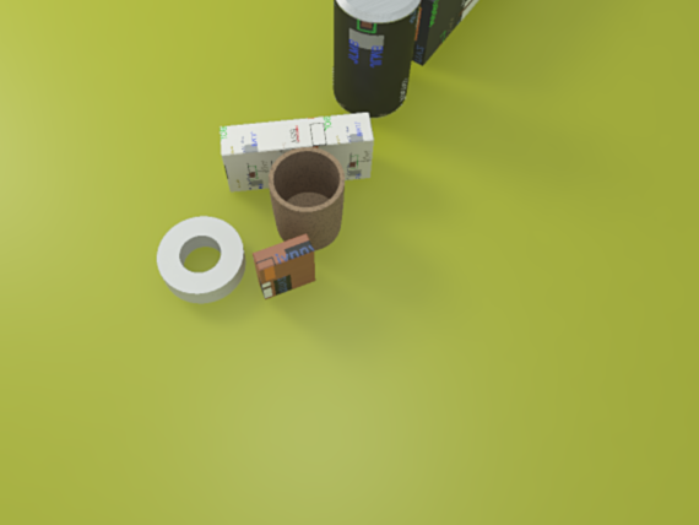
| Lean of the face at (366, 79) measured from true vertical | 0 degrees |
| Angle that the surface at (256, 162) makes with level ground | 90 degrees |
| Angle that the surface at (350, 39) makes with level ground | 90 degrees |
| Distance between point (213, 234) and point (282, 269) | 72mm |
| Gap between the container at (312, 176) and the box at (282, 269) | 10mm |
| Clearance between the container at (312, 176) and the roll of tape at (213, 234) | 30mm |
